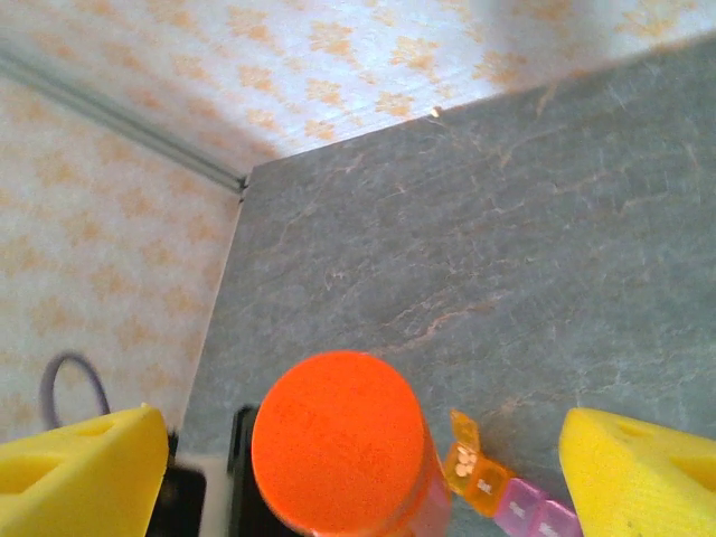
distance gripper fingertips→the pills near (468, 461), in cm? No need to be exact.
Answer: 34
